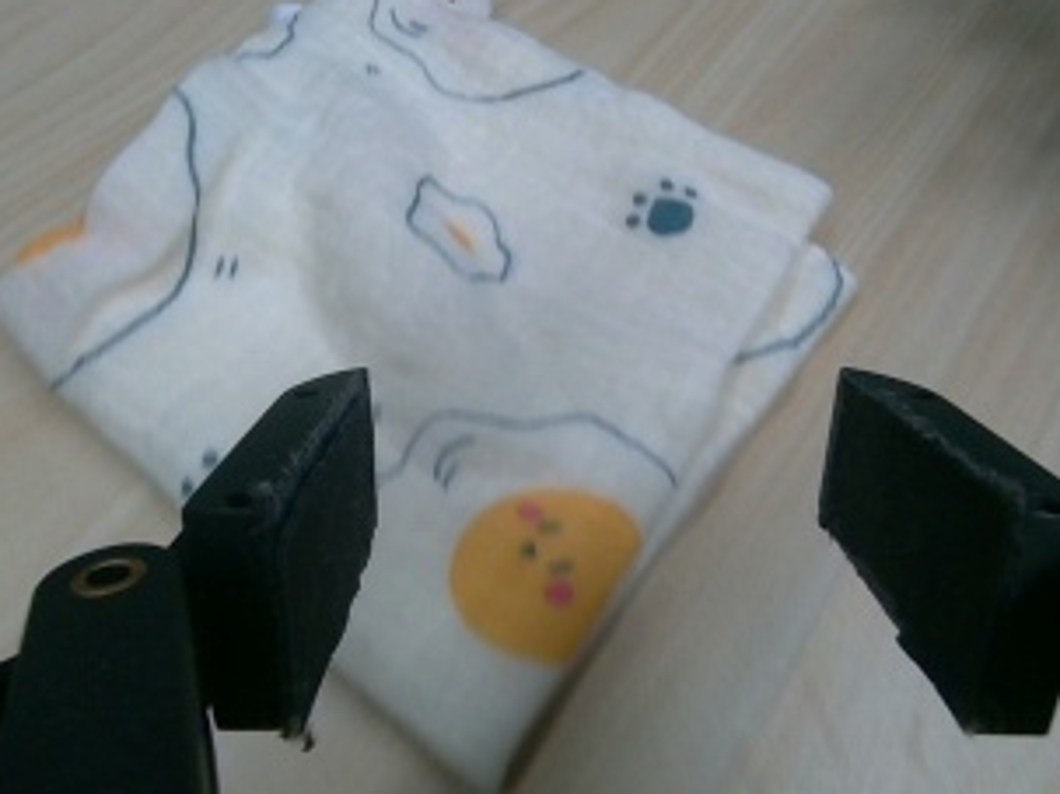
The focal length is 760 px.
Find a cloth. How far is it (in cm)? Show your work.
Pixel: (460, 323)
Edge pixels: (150, 124), (685, 512)
Apparent span = sqrt((685 - 150)^2 + (512 - 124)^2) = 661 px
Actual span: about 14.6 cm
Distance = focal length * actual span / apparent span = 760 * 14.6 / 661 = 16.8 cm
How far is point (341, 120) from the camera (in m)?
0.179
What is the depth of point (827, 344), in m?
0.178
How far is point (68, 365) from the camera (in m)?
0.157
